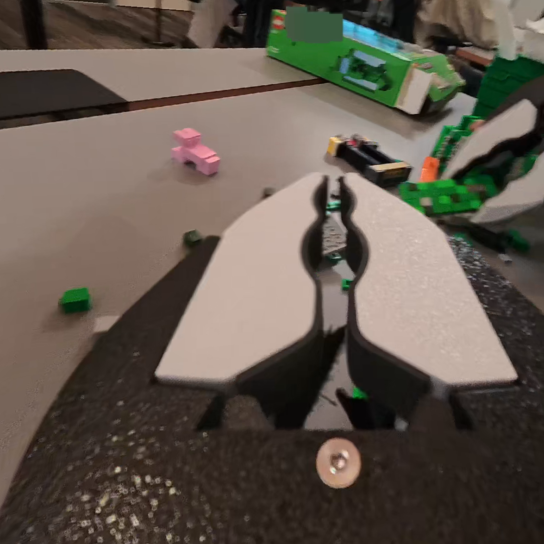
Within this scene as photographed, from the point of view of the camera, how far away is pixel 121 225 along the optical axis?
25.1cm

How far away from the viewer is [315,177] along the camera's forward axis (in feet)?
0.384

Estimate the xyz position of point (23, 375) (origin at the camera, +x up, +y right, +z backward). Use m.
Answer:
(-0.037, -0.096, -0.180)

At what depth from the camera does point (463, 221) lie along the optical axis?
1.017ft

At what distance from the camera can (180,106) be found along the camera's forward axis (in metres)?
0.398

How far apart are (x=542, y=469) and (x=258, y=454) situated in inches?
1.48

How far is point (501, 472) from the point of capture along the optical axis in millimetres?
50

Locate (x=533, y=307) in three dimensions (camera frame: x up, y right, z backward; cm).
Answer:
(-0.7, 5.4, -7.2)

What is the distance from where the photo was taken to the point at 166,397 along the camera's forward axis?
0.070 metres

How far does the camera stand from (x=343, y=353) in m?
0.206

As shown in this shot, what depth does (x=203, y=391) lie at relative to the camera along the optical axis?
0.228ft

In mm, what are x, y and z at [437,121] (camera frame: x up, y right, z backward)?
(245, 269, -534)

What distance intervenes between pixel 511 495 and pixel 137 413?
0.054 m

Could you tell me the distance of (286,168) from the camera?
341 mm
